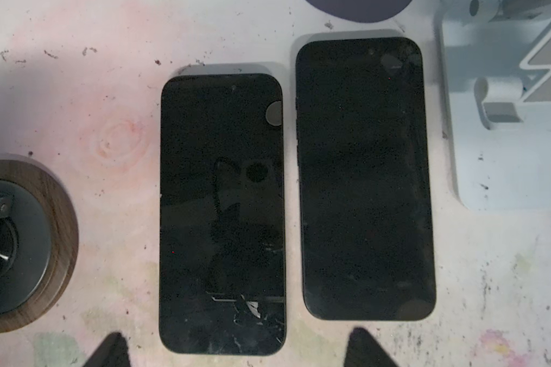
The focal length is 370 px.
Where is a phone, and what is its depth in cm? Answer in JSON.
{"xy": [221, 268], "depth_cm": 20.9}
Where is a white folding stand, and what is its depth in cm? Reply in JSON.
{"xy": [543, 46], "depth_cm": 14.5}
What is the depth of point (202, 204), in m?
0.21
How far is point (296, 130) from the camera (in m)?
0.22
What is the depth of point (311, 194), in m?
0.21
